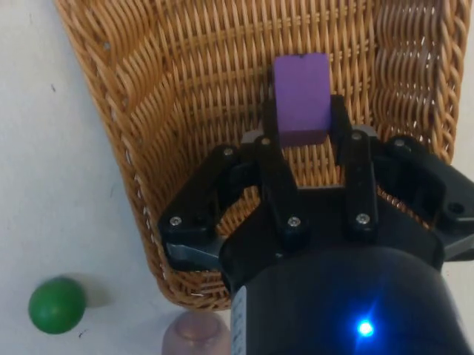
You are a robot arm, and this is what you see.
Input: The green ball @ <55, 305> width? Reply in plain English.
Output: The real-world width of the green ball @ <55, 305> is close to 4.3 cm.
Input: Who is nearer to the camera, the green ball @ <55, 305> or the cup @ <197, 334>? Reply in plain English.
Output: The green ball @ <55, 305> and the cup @ <197, 334> differ in depth, and the closer of them is the green ball.
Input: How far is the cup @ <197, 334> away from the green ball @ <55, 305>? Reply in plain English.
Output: The vector from the cup @ <197, 334> to the green ball @ <55, 305> has a length of 12.9 cm.
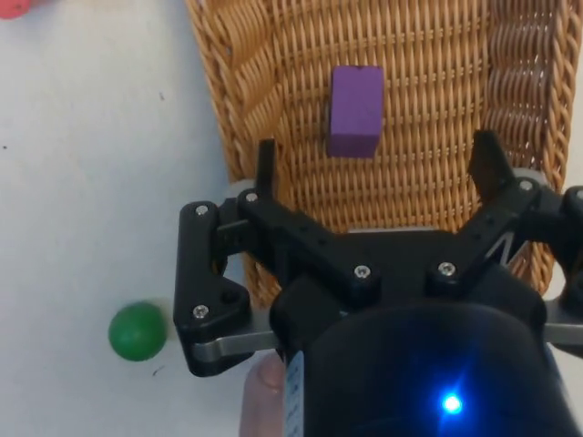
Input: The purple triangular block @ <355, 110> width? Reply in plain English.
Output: The real-world width of the purple triangular block @ <355, 110> is close to 3.2 cm.
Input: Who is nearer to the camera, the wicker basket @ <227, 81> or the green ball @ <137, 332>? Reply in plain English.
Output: The wicker basket @ <227, 81> and the green ball @ <137, 332> differ in depth, and the closer of them is the wicker basket.
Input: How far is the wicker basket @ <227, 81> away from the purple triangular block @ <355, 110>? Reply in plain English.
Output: The vector from the wicker basket @ <227, 81> to the purple triangular block @ <355, 110> has a length of 7.9 cm.
